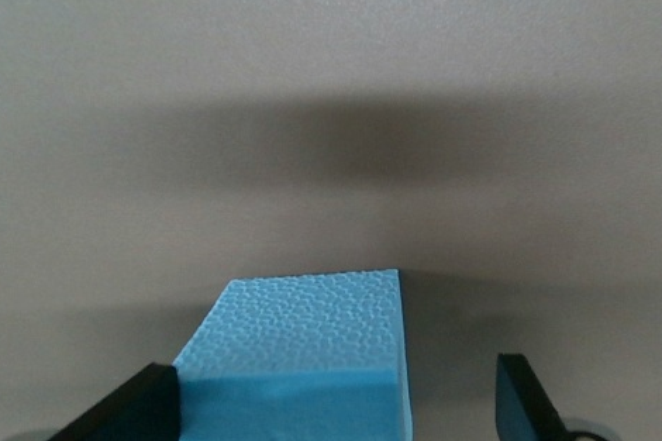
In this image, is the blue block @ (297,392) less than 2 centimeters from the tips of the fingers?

No

